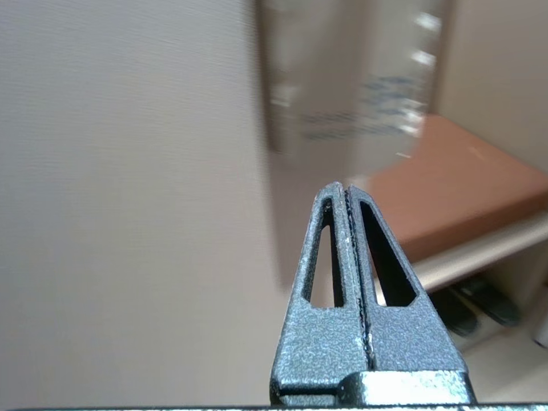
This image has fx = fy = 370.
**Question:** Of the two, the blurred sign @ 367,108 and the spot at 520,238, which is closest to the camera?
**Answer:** the blurred sign @ 367,108

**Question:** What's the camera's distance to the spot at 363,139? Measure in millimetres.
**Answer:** roughly 236 mm

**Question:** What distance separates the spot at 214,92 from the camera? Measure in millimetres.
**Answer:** roughly 253 mm

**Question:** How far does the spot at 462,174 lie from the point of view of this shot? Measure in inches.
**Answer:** roughly 32 in

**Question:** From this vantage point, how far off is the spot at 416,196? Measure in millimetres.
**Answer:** roughly 762 mm

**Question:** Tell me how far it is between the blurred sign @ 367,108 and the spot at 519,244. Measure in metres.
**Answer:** roughly 0.74 m

